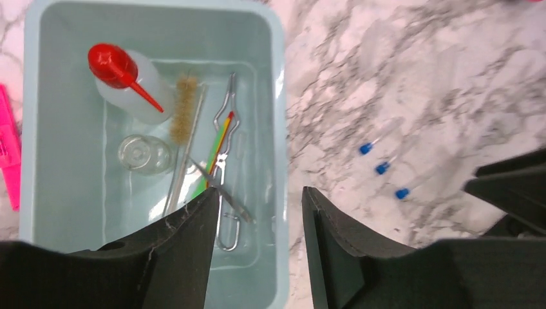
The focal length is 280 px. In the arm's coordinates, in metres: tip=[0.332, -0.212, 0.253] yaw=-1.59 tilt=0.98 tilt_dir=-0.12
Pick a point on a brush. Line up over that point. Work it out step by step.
Brush: at (184, 109)
Spot straight below the gripper: (243, 188)
Offset right in the image ~ -0.079 m
Offset up in the image ~ 0.103 m
Image right, in the arm's axes = (cos(yaw), sin(yaw)) = (cos(-1.59), sin(-1.59)) = (-0.019, -1.000)
Image up, in the arm's axes = (-sin(yaw), cos(yaw)) = (1.000, -0.019)
Move = offset right * image right + offset up * image up = -0.079 * (-0.019, -1.000) + 0.103 * (1.000, -0.019) = (0.105, 0.077) m
Goal = tip + move = (0.332, -0.212) + (0.105, 0.077) = (0.437, -0.135) m
Distance to move = sqrt(0.105**2 + 0.077**2) = 0.130 m
Lined up before the move (within 0.02 m)? 0.130 >= 0.02, so no
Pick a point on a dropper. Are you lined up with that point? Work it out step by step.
Dropper: at (122, 77)
Spot straight below the gripper: (243, 188)
Offset right in the image ~ -0.109 m
Offset up in the image ~ 0.095 m
Image right, in the arm's axes = (cos(yaw), sin(yaw)) = (cos(-1.59), sin(-1.59)) = (-0.019, -1.000)
Image up, in the arm's axes = (-sin(yaw), cos(yaw)) = (1.000, -0.019)
Move = offset right * image right + offset up * image up = -0.109 * (-0.019, -1.000) + 0.095 * (1.000, -0.019) = (0.097, 0.107) m
Goal = tip + move = (0.332, -0.212) + (0.097, 0.107) = (0.429, -0.105) m
Distance to move = sqrt(0.097**2 + 0.107**2) = 0.144 m
Lined up (within 0.02 m)? 0.144 >= 0.02, so no
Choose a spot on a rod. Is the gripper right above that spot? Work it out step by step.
Rod: at (185, 161)
Spot straight below the gripper: (243, 188)
Offset right in the image ~ -0.079 m
Offset up in the image ~ 0.036 m
Image right, in the arm's axes = (cos(yaw), sin(yaw)) = (cos(-1.59), sin(-1.59)) = (-0.019, -1.000)
Image up, in the arm's axes = (-sin(yaw), cos(yaw)) = (1.000, -0.019)
Move = offset right * image right + offset up * image up = -0.079 * (-0.019, -1.000) + 0.036 * (1.000, -0.019) = (0.038, 0.078) m
Goal = tip + move = (0.332, -0.212) + (0.038, 0.078) = (0.370, -0.134) m
Distance to move = sqrt(0.038**2 + 0.078**2) = 0.087 m
Lined up (within 0.02 m)? 0.087 >= 0.02, so no
